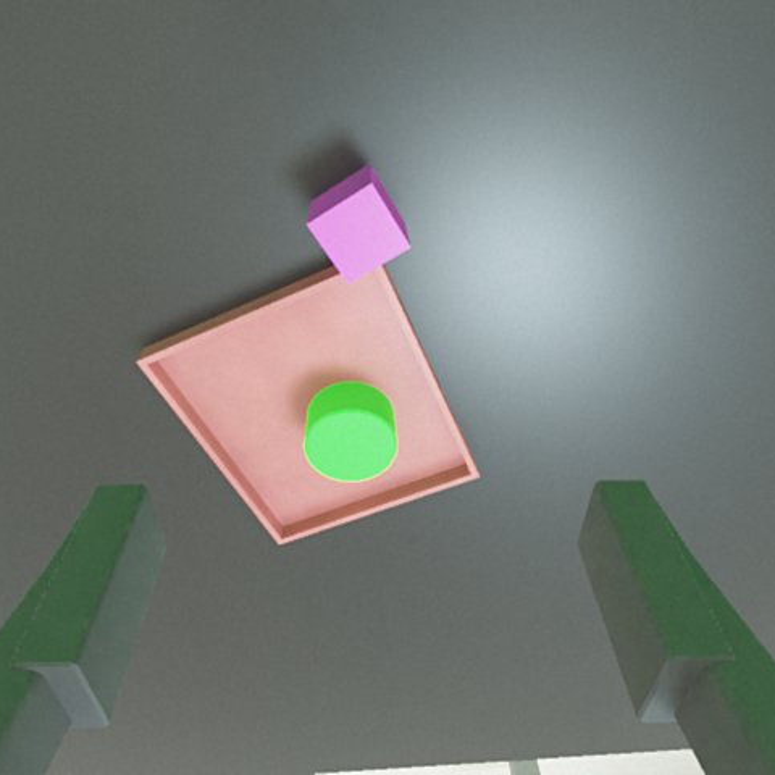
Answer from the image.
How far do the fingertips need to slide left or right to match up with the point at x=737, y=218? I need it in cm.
Probably 17.9 cm to the right.
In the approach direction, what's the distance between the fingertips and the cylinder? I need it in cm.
Around 16.0 cm to go.
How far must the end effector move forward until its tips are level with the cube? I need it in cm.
About 16.5 cm, forward only.
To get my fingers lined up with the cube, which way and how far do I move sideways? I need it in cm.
0.4 cm to the left.
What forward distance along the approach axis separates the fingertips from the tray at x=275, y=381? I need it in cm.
18.8 cm more.
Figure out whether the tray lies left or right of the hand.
It's left for the tray.
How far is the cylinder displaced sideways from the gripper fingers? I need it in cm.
It comes to 1.0 cm to the left.
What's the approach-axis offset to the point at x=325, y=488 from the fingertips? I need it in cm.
I'd say 18.5 cm.
